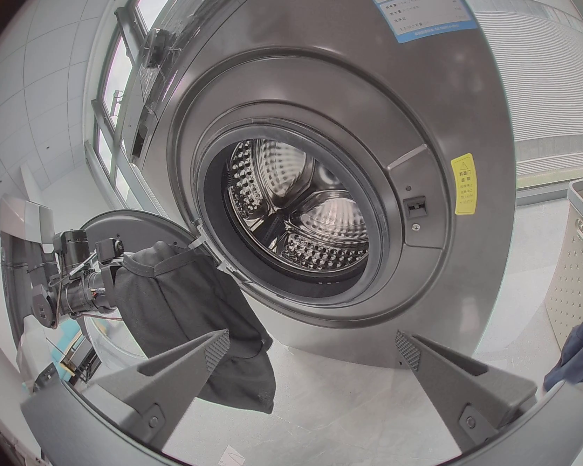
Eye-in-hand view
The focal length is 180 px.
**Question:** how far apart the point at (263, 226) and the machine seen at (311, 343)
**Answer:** 14.8 inches

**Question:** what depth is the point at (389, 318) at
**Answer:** 9.6 inches

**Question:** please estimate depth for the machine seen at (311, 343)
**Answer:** 17.4 inches

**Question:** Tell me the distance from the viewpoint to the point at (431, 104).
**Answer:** 3.6 inches

